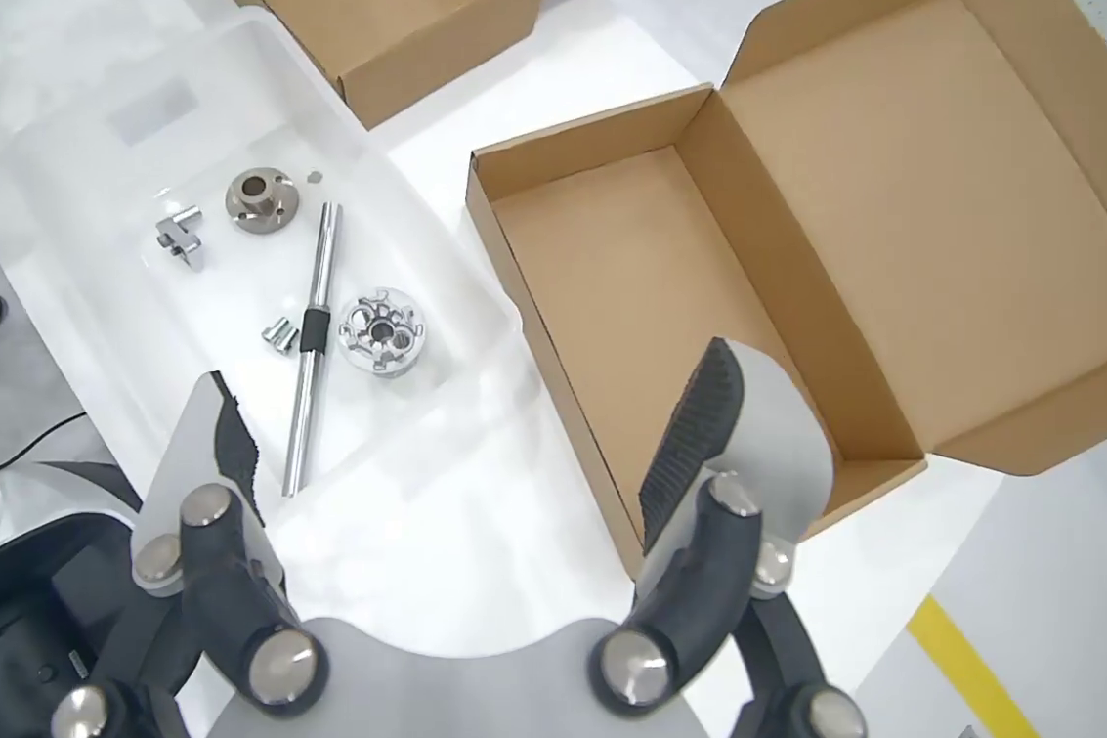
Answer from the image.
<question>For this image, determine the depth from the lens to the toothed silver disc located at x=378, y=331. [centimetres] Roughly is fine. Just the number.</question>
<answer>34</answer>
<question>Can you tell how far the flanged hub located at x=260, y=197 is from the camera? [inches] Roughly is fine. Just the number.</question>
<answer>14</answer>
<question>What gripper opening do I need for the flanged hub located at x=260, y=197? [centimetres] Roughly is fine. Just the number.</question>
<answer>5</answer>
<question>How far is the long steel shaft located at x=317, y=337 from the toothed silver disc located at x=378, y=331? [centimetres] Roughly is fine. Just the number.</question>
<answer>4</answer>
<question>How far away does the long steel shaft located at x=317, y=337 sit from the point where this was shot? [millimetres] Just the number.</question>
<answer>340</answer>
